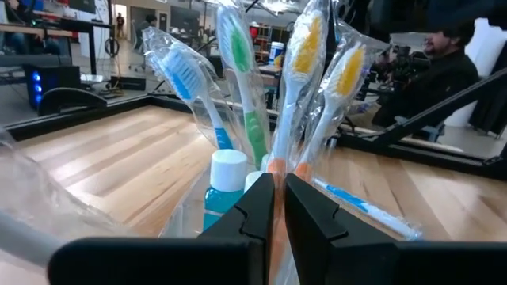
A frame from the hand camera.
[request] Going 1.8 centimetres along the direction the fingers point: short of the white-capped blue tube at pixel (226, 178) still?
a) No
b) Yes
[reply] b
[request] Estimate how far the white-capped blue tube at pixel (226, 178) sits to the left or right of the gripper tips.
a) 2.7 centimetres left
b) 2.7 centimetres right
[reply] a
